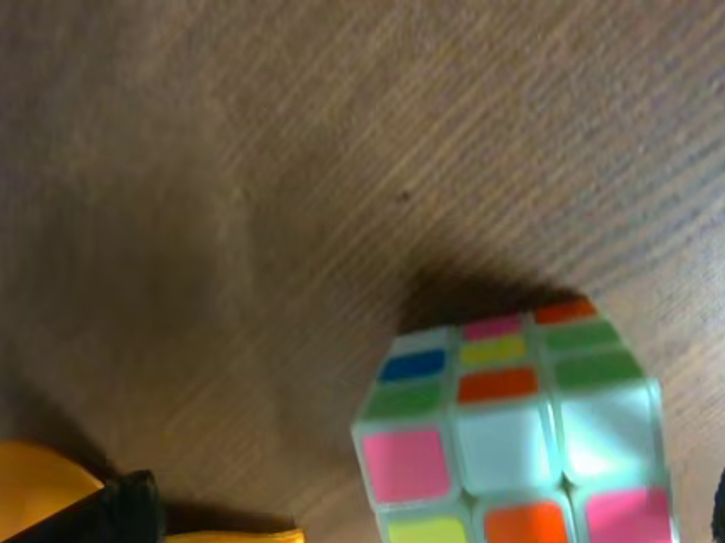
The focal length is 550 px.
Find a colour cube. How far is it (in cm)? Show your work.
Location: (506, 430)
Endpoints: (366, 486), (662, 449)
Apparent span = sqrt((662 - 366)**2 + (486 - 449)**2) = 298 px
Physical span ~ 5.5 cm
Depth = focal length * physical span / apparent span = 550 * 5.5 / 298 = 10.2 cm
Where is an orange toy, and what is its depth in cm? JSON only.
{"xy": [0, 486], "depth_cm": 13.4}
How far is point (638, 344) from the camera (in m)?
0.150
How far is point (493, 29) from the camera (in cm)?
13.4
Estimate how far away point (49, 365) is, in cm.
17.0
